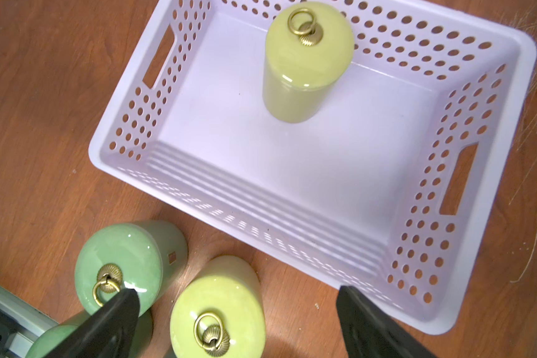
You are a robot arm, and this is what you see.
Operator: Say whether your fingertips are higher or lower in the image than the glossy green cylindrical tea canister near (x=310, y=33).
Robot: Lower
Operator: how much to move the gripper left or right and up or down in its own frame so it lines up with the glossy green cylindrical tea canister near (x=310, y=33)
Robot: Right: 5.9 centimeters; up: 11.3 centimeters
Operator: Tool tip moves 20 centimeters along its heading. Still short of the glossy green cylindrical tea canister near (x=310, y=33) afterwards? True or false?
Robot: False
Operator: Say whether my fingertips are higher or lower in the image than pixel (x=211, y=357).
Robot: Higher
